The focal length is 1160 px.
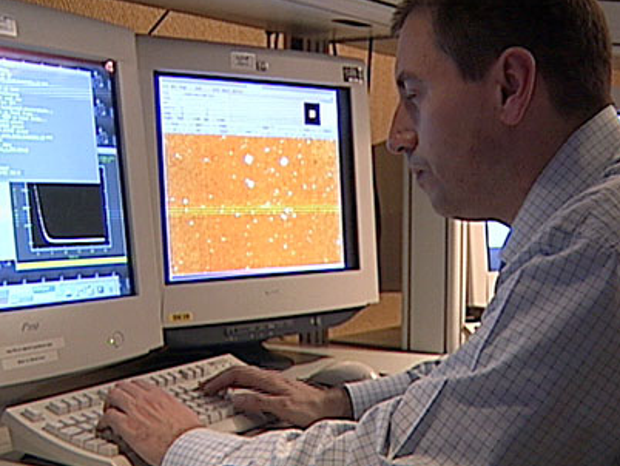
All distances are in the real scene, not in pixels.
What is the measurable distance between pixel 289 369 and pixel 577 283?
2.70 feet

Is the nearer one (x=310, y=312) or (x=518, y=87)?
(x=518, y=87)

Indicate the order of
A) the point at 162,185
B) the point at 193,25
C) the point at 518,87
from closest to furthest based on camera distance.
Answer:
the point at 518,87 < the point at 162,185 < the point at 193,25

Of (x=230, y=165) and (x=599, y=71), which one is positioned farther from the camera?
(x=230, y=165)

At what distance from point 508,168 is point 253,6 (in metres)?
0.68

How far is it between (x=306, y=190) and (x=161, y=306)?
35 cm

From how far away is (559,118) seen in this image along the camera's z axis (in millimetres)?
1161

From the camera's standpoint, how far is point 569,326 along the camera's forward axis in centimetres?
91

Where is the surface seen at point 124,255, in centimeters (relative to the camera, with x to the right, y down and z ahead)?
(-23, 3, 142)

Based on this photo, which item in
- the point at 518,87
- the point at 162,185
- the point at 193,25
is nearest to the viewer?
the point at 518,87

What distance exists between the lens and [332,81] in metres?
1.79

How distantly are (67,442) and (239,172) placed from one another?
0.59 metres

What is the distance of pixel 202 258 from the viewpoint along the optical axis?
5.20 feet

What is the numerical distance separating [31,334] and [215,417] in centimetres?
22

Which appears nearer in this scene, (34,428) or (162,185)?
(34,428)

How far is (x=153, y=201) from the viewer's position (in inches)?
59.8

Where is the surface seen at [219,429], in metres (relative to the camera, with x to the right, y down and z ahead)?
(-0.10, 0.21, 1.26)

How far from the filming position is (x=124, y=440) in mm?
1150

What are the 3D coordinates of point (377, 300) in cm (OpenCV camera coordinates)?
(11, 11, 185)

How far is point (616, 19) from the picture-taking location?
2.09 meters

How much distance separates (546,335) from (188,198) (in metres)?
0.76

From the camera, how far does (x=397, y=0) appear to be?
1.78 m

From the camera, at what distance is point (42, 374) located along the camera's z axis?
4.12 feet
